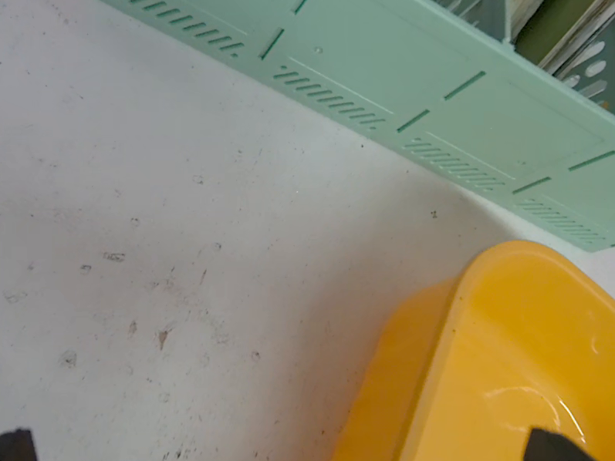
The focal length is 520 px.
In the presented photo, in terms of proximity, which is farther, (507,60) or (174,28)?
(174,28)

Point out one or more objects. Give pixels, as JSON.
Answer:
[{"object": "storage box", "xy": [414, 436]}]

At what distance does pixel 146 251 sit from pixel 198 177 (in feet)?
0.13

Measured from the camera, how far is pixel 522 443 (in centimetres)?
27.7

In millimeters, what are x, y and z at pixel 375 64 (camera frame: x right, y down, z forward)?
(30, -70, 225)

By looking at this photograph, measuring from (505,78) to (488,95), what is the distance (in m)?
0.01

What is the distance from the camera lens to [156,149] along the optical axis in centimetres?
22.1

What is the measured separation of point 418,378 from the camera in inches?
7.26

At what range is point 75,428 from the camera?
0.18 meters

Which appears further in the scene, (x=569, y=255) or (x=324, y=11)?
(x=569, y=255)

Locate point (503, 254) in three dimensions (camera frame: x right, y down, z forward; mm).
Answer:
(77, 8, 213)

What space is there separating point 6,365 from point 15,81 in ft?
0.34

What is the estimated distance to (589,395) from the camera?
27.9 cm

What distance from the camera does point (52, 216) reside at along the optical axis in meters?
0.20

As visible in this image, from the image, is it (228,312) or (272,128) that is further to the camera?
(272,128)

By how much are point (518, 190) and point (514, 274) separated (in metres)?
0.08

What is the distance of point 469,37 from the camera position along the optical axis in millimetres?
202

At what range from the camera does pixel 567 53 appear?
0.863 feet
